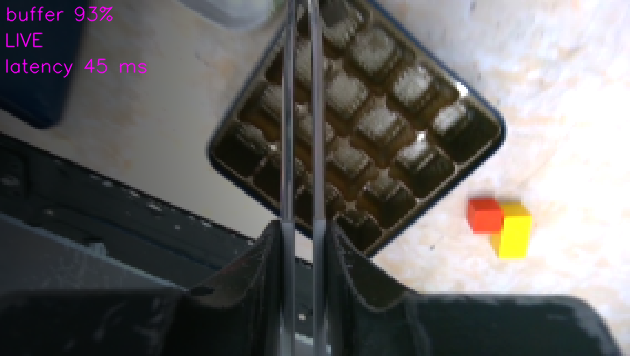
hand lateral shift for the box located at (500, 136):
right 14 cm
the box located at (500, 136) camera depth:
24 cm
